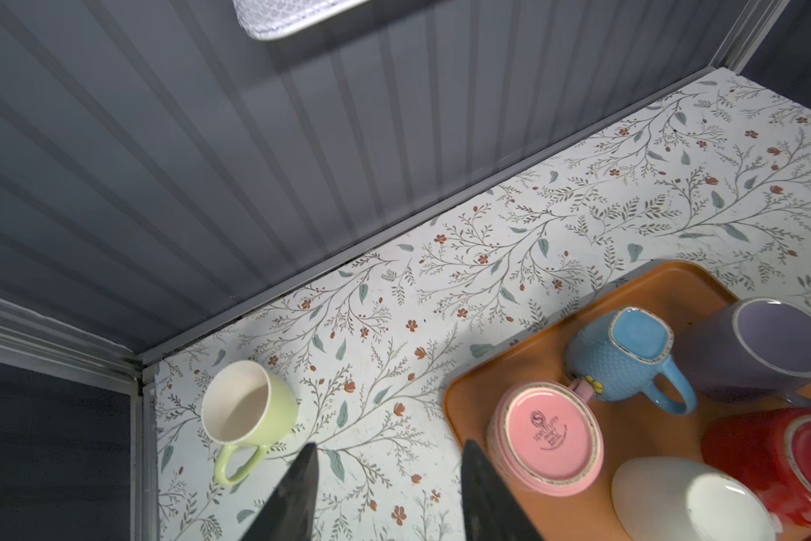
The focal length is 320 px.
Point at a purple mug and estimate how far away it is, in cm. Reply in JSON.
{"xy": [761, 347], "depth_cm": 30.2}
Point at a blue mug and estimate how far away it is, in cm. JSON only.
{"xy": [617, 355], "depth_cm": 31.1}
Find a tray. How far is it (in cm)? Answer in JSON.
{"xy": [678, 291], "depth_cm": 41.9}
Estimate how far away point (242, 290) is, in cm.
55.4
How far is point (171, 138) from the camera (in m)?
0.341
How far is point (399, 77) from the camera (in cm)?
39.5
